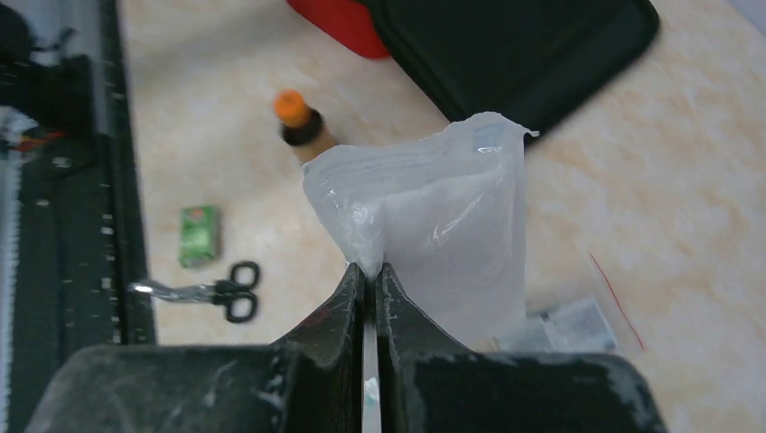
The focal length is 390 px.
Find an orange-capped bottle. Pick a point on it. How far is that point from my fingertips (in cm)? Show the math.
Where the fingertips would meet: pixel (372, 273), depth ≈ 14.9 cm
Orange-capped bottle: pixel (307, 135), depth ≈ 36.7 cm
Forward = object depth − fingertip depth = 36.7 − 14.9 = 21.8 cm
Right of the fingertips ≈ -6.7 cm
Down from the fingertips ≈ -9.9 cm
Straight-line distance = √(forward² + right² + down²) = √(21.8² + (-6.7)² + (-9.9)²) = 24.9 cm
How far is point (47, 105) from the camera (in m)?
0.471
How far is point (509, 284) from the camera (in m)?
0.167
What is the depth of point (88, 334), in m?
0.399
